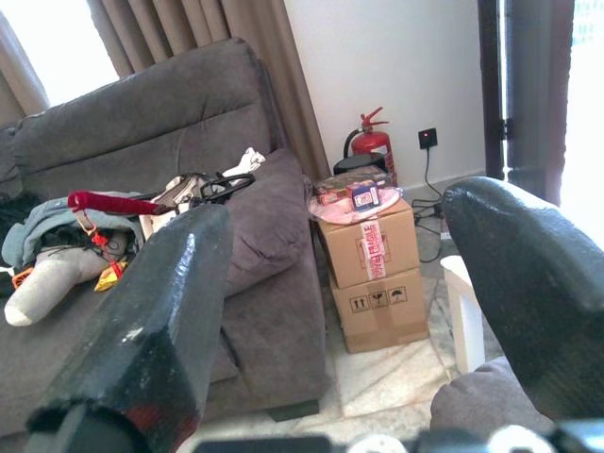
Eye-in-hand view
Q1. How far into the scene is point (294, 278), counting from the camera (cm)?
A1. 77.3 centimeters, roughly.

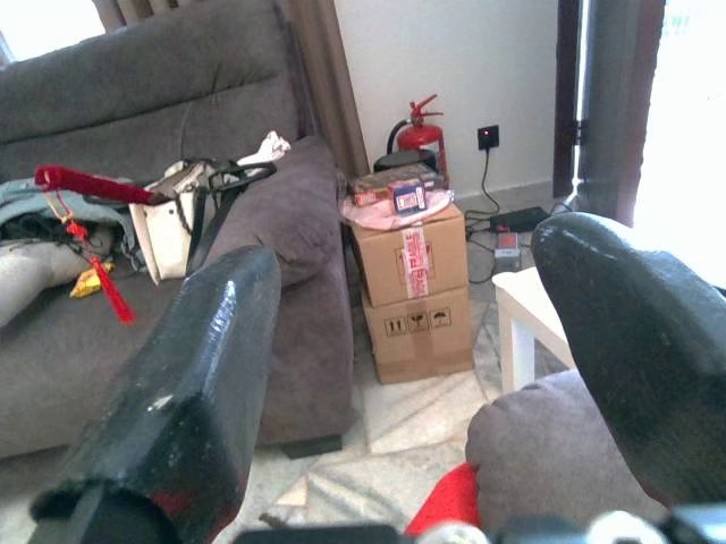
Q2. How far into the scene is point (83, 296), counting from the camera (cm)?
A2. 89.6 centimeters, roughly.

